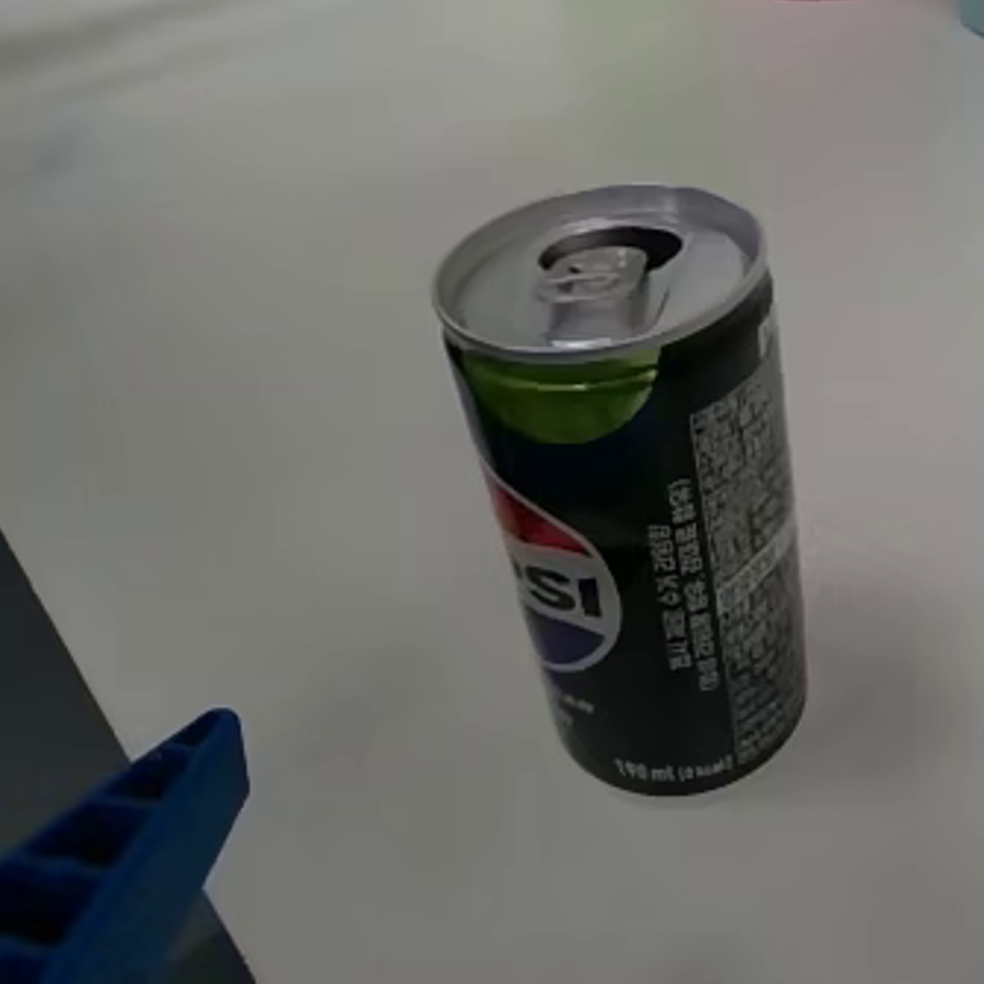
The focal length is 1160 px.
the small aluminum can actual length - 11 centimetres
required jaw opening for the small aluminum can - 5 centimetres
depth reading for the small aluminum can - 17 centimetres
